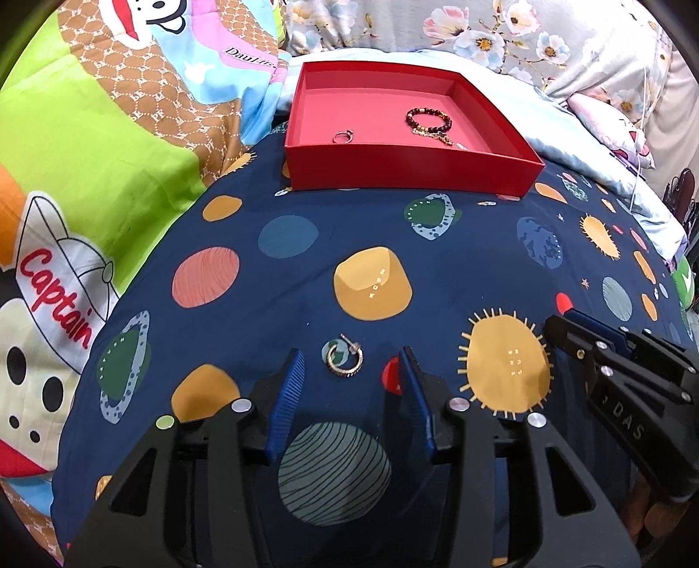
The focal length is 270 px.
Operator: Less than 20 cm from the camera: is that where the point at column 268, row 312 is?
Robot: Yes.
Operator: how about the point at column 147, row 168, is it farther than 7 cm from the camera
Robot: Yes.
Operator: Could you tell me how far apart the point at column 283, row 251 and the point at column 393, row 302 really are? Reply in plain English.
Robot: The point at column 393, row 302 lies at a distance from the point at column 283, row 251 of about 7.8 cm.
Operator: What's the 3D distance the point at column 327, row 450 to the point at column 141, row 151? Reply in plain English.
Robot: The segment joining the point at column 327, row 450 and the point at column 141, row 151 has a length of 25.4 cm.
